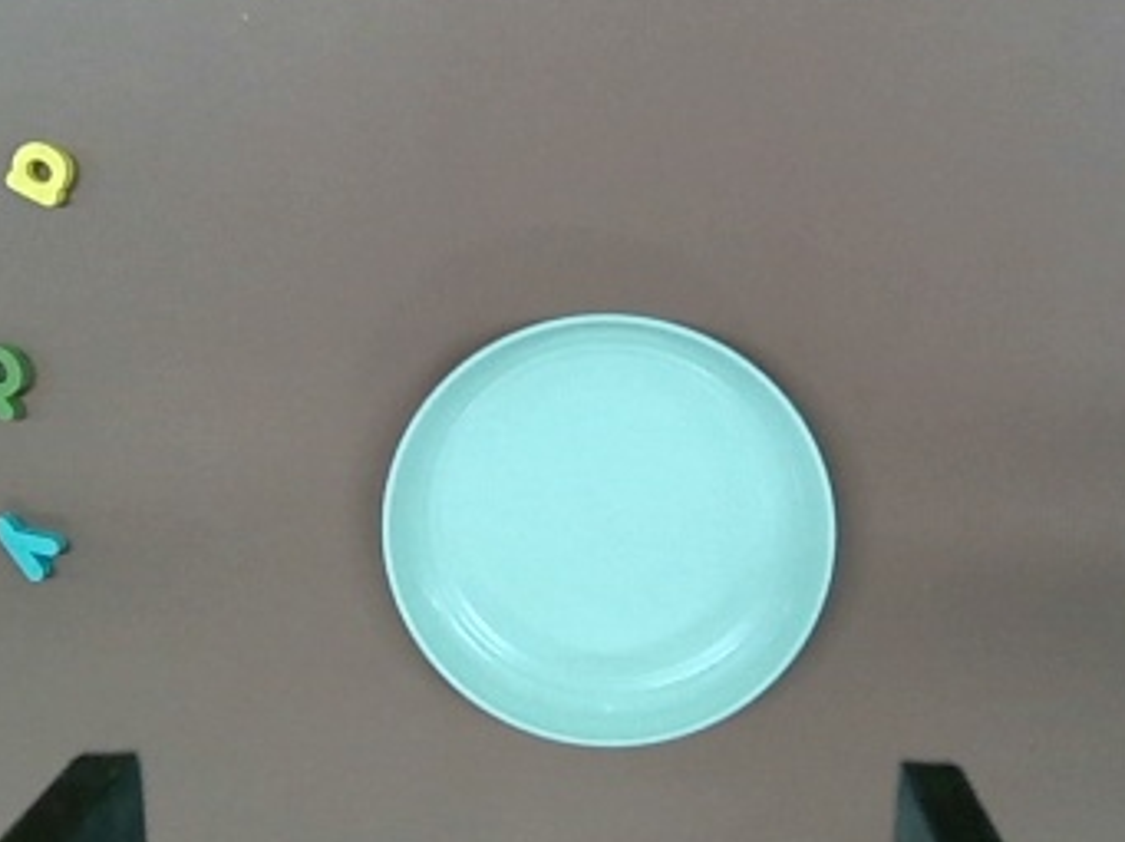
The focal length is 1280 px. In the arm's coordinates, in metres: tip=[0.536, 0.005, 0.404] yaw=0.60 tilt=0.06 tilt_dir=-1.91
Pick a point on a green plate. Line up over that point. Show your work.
Green plate: at (608, 529)
Spot straight below the gripper: (627, 325)
Offset right in the image: about -0.011 m
Offset up in the image: about -0.097 m
Image right, in the arm's axes = (cos(yaw), sin(yaw)) = (cos(0.60), sin(0.60)) = (0.825, 0.565)
Image up, in the arm's axes = (-sin(yaw), cos(yaw)) = (-0.565, 0.825)
Move = offset right * image right + offset up * image up = -0.011 * (0.825, 0.565) + (-0.097) * (-0.565, 0.825) = (0.046, -0.086) m
New position = tip + move = (0.536, 0.005) + (0.046, -0.086) = (0.582, -0.081) m
Length of the move = sqrt(0.046^2 + (-0.086)^2) = 0.098 m
Lined up already (within 0.02 m)? 0.098 >= 0.02, so no
